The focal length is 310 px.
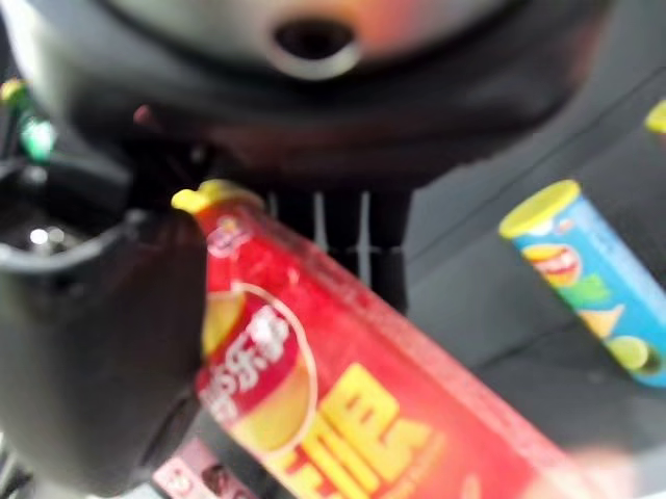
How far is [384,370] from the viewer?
7.1 centimetres

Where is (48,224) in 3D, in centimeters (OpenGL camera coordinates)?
(-5.0, 0.6, -5.5)

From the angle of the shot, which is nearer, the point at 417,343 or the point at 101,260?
the point at 101,260

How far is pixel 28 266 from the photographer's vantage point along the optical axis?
1.76 inches

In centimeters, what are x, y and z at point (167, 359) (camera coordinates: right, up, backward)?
(-3.4, -2.0, -6.4)

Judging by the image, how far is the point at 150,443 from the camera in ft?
0.226

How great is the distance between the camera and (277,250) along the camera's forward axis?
0.074m

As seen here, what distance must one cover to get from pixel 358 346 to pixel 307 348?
0.46 inches

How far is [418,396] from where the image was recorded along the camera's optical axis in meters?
0.070

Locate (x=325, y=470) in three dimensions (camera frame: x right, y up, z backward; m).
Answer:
(-0.002, -0.047, -0.071)

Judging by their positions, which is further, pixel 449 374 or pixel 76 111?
pixel 449 374

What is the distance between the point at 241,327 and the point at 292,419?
24mm

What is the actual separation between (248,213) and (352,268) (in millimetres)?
63

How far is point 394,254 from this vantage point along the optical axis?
12.0 cm

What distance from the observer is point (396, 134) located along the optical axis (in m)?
0.057

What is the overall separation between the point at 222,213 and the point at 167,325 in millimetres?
29

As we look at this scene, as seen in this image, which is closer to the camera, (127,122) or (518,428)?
(127,122)

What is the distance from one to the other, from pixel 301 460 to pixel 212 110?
0.074 meters

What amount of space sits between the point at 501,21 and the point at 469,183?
1.363ft

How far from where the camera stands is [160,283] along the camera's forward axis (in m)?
0.058

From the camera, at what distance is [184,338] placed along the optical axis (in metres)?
0.067
